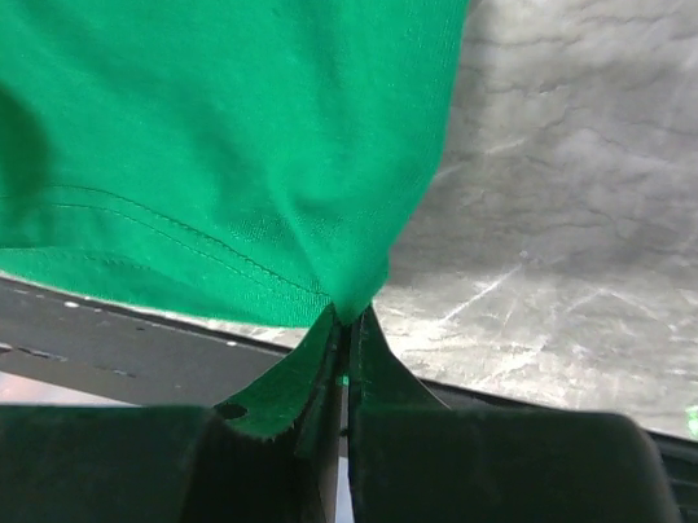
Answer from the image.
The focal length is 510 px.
In camera coordinates, the spot at column 364, row 184 has a depth of twelve centimetres.
Measured from the camera, the spot at column 405, row 256 sits behind the spot at column 539, row 174 by four centimetres.
The depth of the spot at column 345, row 225 exceeds that of the spot at column 293, row 365 by three centimetres.
Between the spot at column 642, row 108 and the spot at column 614, row 377, the one that lies farther from the camera is the spot at column 614, row 377.
The distance separating the spot at column 642, row 108 and the spot at column 405, row 256 is roughly eight centimetres.
